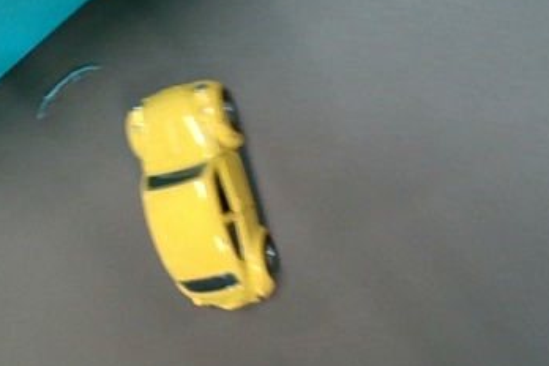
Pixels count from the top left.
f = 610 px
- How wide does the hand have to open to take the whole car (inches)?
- 1.9 inches
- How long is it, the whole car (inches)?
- 4.1 inches
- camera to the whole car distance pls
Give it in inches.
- 10.2 inches
